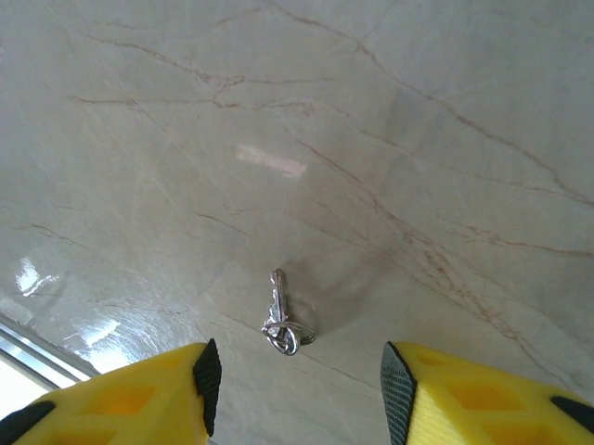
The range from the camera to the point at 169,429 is 0.063 meters.
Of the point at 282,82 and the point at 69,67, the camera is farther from the point at 69,67.
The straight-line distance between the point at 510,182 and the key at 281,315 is 0.072 meters.
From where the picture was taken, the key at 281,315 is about 0.112 meters away.
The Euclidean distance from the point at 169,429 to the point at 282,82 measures 0.071 meters.
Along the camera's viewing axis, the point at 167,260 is 0.127 meters out.
